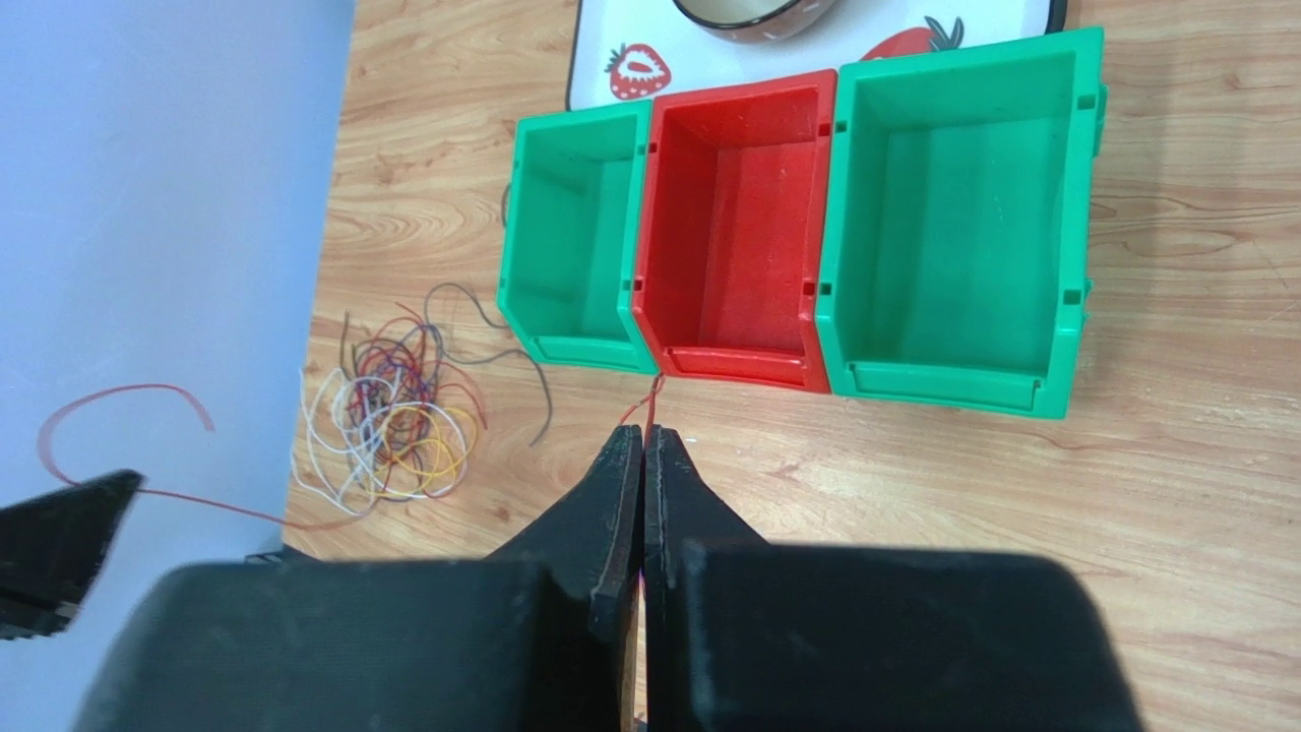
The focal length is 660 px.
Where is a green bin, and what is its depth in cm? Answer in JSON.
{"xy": [969, 125], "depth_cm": 38.9}
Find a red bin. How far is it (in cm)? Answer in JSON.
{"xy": [738, 150], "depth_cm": 47.2}
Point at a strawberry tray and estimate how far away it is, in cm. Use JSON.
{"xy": [647, 54], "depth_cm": 52.2}
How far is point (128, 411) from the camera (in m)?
0.673
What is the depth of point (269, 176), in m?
0.757
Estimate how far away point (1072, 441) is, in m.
0.352
